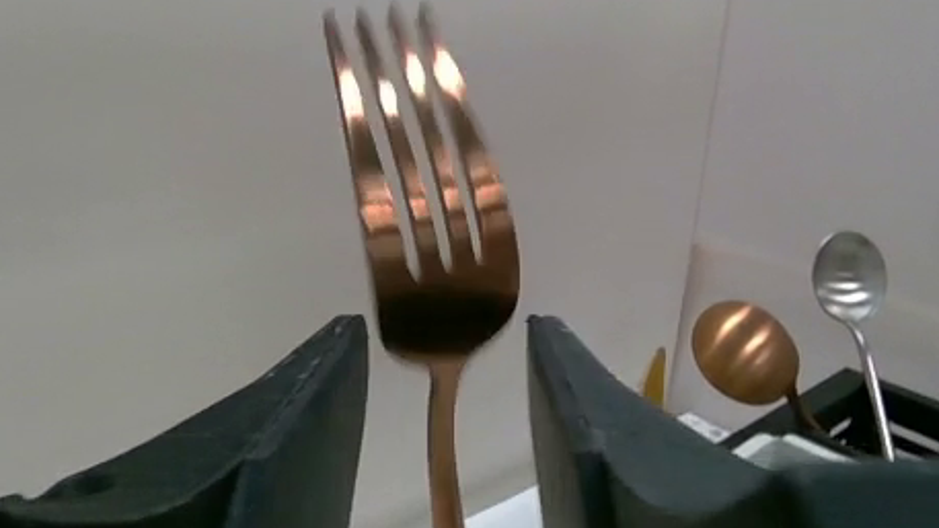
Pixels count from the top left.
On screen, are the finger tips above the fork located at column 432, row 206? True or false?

False.

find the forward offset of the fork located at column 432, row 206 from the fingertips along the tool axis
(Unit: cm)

0.6 centimeters.

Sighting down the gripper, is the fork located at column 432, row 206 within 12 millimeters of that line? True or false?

False.

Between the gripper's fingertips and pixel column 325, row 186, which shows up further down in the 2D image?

The gripper's fingertips.

